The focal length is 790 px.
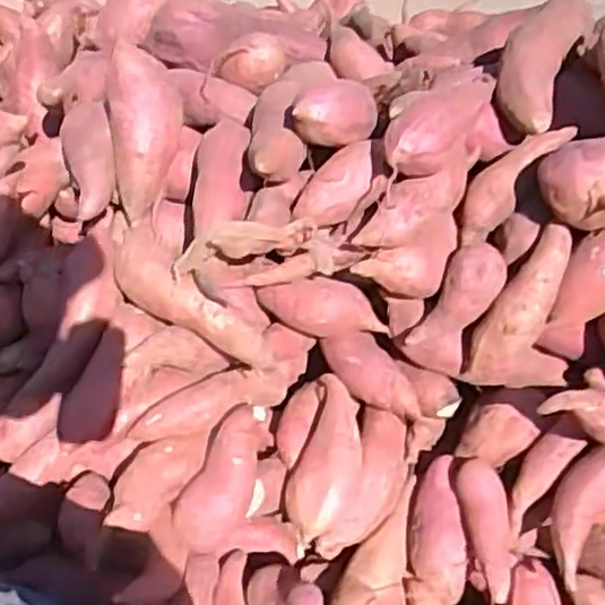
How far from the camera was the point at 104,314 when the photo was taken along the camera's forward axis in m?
0.690

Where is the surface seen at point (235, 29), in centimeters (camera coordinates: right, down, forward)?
(-7.1, -29.1, 83.5)

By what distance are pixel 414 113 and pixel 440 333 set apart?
17.9 cm

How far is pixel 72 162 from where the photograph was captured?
72.9 cm

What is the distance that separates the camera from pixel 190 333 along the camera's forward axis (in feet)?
2.154

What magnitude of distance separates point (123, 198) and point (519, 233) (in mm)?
349

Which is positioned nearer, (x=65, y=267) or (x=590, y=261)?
(x=590, y=261)

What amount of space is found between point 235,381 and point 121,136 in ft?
0.794

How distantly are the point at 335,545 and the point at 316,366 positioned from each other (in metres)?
0.162

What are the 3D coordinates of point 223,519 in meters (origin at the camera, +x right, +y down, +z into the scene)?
(-0.062, 0.170, 0.625)

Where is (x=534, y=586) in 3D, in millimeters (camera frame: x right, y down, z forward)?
(182, 222, 635)

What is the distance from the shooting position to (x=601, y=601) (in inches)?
25.77

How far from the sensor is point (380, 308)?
72.7 centimetres

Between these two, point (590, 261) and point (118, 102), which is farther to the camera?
point (118, 102)

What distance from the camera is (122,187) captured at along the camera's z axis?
2.329 ft

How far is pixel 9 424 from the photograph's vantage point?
2.217ft

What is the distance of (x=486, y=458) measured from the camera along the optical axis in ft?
2.179

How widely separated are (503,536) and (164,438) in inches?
11.03

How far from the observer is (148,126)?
0.693 m

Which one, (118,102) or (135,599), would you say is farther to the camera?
(118,102)

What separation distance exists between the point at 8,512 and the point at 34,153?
0.390 m
